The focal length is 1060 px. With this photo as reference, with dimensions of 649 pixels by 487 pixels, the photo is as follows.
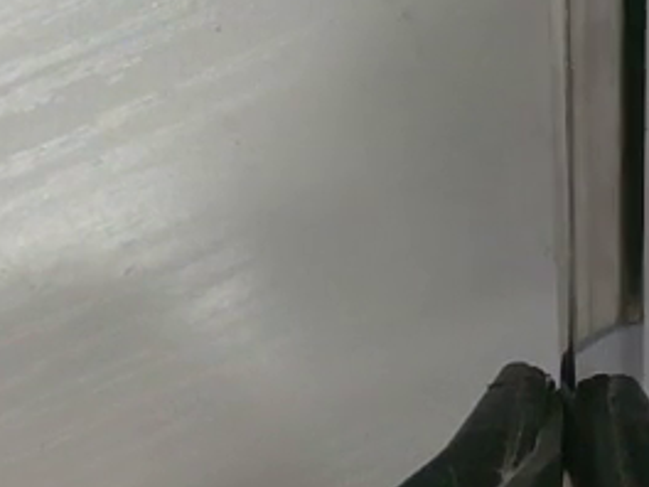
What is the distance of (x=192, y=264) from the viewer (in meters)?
0.16

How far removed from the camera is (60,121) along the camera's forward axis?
0.16 metres

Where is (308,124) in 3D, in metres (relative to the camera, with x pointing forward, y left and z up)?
(0.157, 0.002, 0.017)

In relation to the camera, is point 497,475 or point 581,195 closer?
point 497,475

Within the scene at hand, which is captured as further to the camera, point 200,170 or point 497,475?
point 200,170

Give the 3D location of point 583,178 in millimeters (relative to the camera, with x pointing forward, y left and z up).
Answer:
(160, -40, 10)

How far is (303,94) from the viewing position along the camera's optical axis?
156 millimetres

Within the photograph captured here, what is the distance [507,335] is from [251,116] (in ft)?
0.17

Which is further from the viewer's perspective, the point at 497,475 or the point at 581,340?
the point at 581,340

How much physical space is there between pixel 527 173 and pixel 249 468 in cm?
6.5

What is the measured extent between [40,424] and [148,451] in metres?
0.02

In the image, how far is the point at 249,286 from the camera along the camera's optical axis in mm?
166

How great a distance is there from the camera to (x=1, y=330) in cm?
16.8

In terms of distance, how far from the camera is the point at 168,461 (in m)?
0.18

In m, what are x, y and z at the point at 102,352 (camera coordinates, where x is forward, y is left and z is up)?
(0.170, 0.032, -0.016)

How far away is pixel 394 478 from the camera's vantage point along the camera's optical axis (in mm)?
179

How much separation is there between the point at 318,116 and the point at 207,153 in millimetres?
16

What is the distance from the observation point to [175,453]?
0.18 meters

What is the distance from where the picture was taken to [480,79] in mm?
155

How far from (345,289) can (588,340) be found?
0.04 m

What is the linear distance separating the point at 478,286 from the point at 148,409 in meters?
0.05
